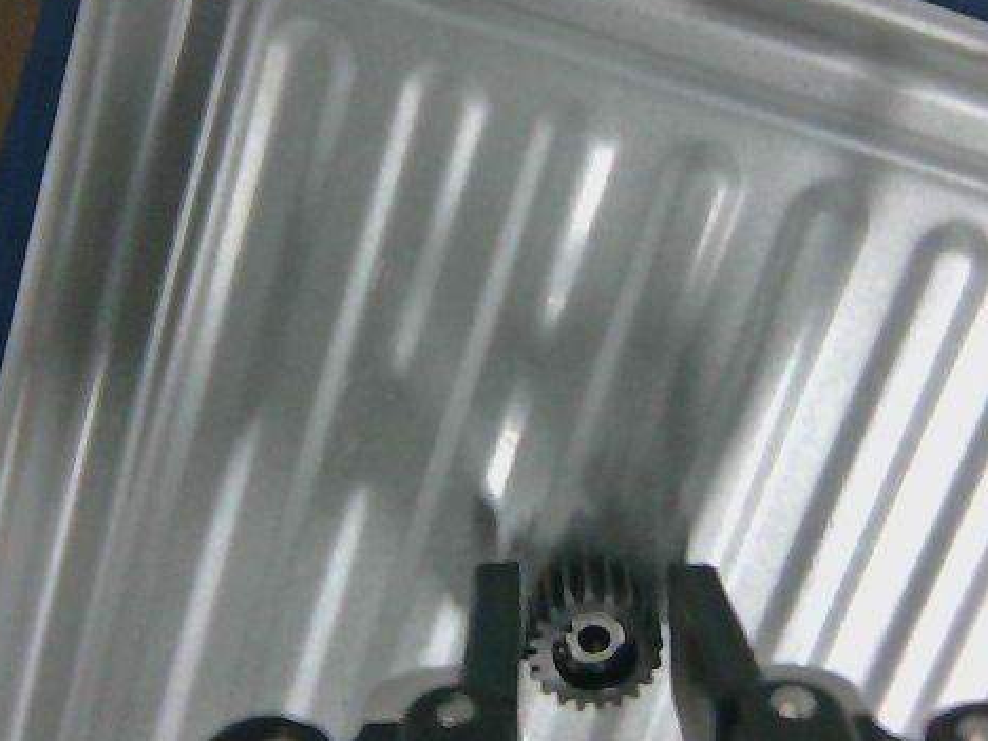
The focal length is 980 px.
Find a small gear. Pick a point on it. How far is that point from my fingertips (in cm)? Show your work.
Where the fingertips would meet: pixel (593, 625), depth ≈ 16.0 cm
Small gear: pixel (594, 636), depth ≈ 15.5 cm
Ahead = object depth - fingertip depth = 15.5 - 16.0 = -0.5 cm
Right of the fingertips ≈ 0.0 cm
Down from the fingertips ≈ 0.0 cm
Total distance = √(ahead² + right² + down²) = √((-0.5)² + 0.0² + 0.0²) = 0.5 cm
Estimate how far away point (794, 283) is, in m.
0.15
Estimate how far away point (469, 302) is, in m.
0.15
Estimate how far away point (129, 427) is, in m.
0.16
